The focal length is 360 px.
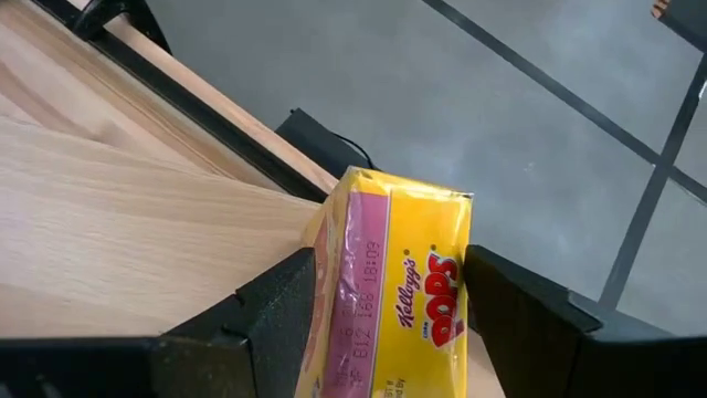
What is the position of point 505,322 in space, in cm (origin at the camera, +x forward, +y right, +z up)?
(8.2, 3.3, -2.8)

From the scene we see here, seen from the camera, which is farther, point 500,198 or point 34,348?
point 500,198

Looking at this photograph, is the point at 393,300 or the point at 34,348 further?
the point at 393,300

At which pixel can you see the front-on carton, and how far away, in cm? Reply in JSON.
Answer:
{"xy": [403, 293], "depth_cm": 10.2}

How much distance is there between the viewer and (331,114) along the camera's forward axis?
4.504 ft

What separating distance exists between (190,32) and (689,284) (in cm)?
223.0

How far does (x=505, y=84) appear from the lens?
5.185 ft

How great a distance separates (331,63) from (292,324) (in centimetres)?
147.8

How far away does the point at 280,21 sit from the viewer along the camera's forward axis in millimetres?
1453

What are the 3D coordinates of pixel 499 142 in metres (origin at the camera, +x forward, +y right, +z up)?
(1.487, 0.578, 0.240)

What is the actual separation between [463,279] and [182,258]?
0.167m

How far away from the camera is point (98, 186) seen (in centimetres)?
20.9

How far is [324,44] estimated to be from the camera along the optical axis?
1.458 meters

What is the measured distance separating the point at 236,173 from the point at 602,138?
1.741 m

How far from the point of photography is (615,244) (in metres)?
1.446

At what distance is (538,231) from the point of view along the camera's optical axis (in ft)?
4.589

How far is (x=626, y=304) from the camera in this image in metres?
1.377

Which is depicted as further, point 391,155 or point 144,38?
point 391,155
